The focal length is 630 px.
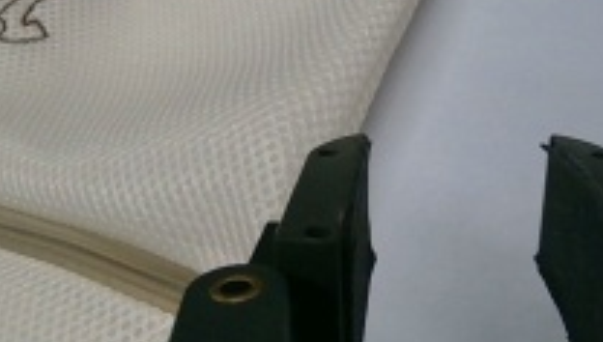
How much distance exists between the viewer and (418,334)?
0.169 meters

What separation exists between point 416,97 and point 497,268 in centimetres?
7.3

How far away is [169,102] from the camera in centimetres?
24.1

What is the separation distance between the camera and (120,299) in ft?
0.660

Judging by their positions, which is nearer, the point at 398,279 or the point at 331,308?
the point at 331,308

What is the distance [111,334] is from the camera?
195mm

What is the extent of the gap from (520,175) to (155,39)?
0.171 metres

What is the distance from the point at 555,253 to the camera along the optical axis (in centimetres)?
9.7

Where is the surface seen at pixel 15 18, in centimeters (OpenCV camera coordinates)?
(-12.6, -6.8, 30.4)

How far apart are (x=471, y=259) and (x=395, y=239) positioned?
24 millimetres

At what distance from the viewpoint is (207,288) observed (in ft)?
0.239

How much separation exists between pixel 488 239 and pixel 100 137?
138 millimetres

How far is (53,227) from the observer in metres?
0.223

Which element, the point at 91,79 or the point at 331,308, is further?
the point at 91,79

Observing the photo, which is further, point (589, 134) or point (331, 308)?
point (589, 134)

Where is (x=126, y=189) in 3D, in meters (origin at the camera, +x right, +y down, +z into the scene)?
(-0.054, 0.006, 0.210)

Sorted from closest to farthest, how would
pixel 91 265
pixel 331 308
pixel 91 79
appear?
pixel 331 308 < pixel 91 265 < pixel 91 79

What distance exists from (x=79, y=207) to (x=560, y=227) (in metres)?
0.165

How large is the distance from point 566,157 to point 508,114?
114 mm

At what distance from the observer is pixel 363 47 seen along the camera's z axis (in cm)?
21.2

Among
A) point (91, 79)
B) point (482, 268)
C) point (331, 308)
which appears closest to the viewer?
point (331, 308)

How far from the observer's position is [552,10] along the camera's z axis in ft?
0.728

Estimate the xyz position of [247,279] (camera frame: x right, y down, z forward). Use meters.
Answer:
(-0.006, 0.012, 0.074)
